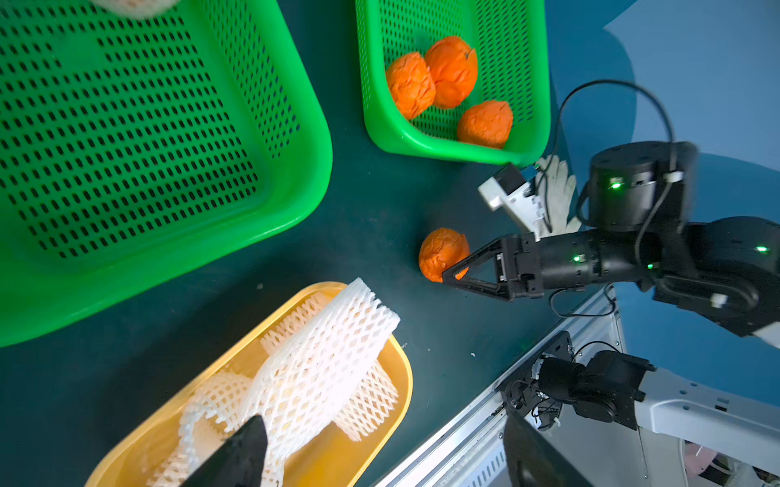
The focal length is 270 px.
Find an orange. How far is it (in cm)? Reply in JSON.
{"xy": [445, 246], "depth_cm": 33.7}
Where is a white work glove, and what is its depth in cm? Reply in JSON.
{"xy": [559, 185], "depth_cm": 51.5}
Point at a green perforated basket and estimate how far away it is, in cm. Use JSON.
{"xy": [166, 156], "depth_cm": 24.0}
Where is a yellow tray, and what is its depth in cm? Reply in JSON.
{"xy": [331, 462], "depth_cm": 28.7}
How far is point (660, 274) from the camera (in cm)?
24.6
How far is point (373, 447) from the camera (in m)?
0.272
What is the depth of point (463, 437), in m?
0.403
